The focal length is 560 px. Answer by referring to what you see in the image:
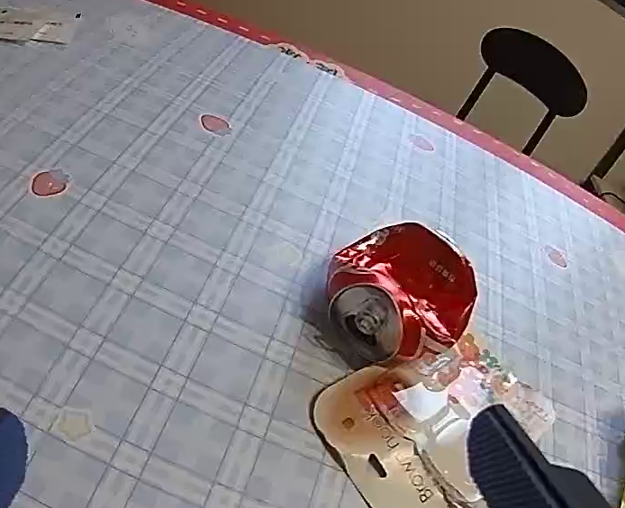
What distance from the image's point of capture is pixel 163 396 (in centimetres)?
28.3

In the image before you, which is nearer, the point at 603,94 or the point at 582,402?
the point at 582,402

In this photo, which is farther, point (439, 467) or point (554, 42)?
point (554, 42)

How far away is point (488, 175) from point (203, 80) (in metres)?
0.32

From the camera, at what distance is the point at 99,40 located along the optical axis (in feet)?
1.63

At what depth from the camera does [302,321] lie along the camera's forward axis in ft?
1.16

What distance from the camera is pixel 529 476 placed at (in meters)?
0.09

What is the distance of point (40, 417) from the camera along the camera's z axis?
24.7 cm

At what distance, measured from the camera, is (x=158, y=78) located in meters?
0.48

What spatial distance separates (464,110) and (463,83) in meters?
0.31

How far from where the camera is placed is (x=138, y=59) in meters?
0.49

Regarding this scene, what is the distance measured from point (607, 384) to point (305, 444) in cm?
29.6

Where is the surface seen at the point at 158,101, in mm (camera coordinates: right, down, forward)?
(-132, -134, 459)

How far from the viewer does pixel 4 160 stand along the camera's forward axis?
1.146 ft

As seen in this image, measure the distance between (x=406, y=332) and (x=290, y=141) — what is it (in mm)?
231

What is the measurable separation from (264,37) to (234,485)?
51.3 cm

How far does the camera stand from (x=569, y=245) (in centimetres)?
55.4

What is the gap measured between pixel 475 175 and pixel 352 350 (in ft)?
0.98

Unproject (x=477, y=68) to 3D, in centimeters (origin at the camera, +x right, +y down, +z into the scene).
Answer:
(44.3, -48.5, 136.2)

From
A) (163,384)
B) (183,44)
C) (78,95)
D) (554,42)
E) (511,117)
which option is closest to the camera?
(163,384)

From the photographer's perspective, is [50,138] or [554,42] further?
[554,42]

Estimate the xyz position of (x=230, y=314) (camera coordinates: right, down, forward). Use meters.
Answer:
(-0.050, 0.037, 0.337)

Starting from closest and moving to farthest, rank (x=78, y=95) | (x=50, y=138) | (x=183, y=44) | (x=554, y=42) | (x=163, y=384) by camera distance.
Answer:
1. (x=163, y=384)
2. (x=50, y=138)
3. (x=78, y=95)
4. (x=183, y=44)
5. (x=554, y=42)
